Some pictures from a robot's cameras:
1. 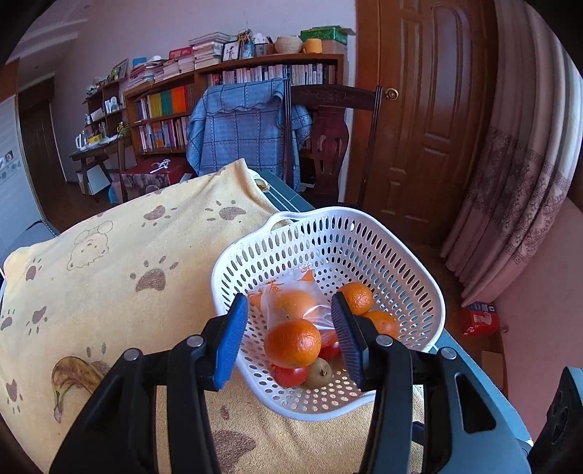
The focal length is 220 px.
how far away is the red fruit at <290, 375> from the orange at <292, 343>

49 mm

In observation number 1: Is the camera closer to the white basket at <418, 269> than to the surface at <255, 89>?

yes

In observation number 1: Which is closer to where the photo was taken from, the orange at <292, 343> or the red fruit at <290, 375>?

the orange

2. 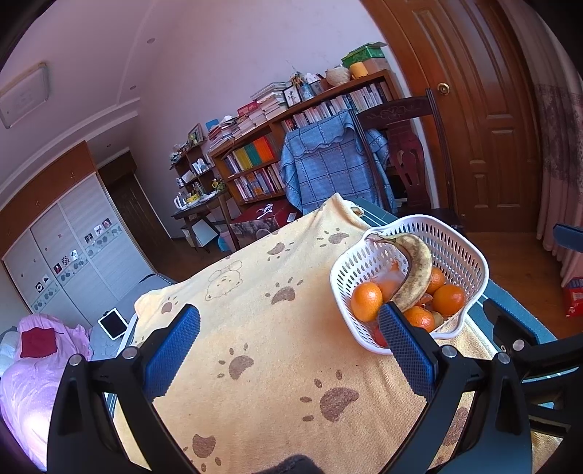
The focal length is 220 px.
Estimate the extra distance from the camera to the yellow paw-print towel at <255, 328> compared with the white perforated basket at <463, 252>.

136 mm

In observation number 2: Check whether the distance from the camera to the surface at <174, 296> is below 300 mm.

no

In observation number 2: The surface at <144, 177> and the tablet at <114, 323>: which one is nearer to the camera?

the tablet at <114, 323>

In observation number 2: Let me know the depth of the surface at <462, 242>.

202 mm

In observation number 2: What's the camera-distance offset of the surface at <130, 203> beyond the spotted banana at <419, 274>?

4023 mm

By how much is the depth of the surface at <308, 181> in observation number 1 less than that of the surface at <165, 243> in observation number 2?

3577 mm

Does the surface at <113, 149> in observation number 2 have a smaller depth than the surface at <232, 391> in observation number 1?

no

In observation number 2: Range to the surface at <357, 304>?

230 mm

